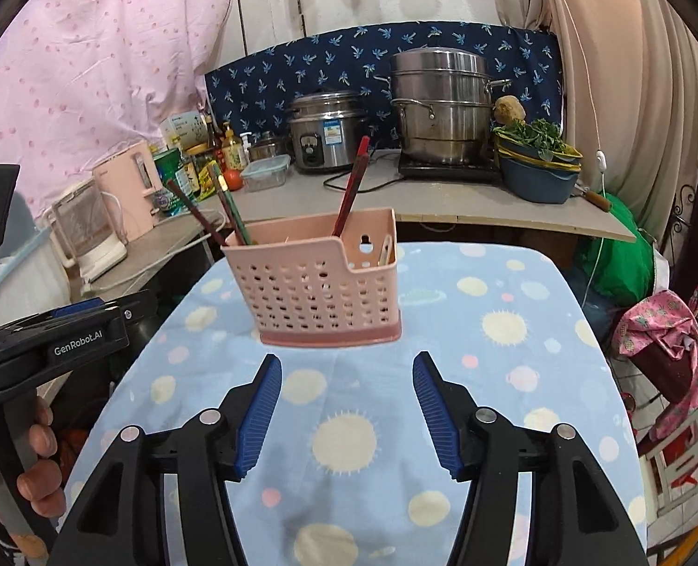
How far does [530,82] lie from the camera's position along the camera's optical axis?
66.5 centimetres

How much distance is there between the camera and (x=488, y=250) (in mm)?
477

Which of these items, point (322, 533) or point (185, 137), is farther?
point (185, 137)

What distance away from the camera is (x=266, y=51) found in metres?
0.833

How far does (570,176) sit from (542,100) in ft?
1.450

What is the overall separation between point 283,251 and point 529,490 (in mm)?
325

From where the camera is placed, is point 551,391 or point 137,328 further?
point 137,328

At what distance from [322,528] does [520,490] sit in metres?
0.174

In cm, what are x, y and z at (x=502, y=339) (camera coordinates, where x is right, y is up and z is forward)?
(18.8, -6.9, 31.2)

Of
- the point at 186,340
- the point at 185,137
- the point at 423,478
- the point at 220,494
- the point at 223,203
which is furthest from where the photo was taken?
the point at 185,137

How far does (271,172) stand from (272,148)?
0.908 ft

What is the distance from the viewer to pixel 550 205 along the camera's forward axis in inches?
22.20

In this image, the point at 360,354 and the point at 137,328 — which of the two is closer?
the point at 360,354

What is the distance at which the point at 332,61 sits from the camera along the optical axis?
32.96 inches

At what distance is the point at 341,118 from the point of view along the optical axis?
747mm

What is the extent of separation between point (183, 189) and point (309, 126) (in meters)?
0.433

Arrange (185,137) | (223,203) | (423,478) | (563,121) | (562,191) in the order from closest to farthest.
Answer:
(423,478)
(223,203)
(562,191)
(563,121)
(185,137)

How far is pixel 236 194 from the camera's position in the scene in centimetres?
83.6

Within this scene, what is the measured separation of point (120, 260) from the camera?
519 mm

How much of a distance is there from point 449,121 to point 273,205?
0.490 metres

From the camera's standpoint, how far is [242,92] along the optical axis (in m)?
0.972

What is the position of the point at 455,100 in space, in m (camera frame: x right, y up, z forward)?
(0.259, 0.446, 0.563)

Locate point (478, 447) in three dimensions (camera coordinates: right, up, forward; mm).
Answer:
(36, -45, 64)
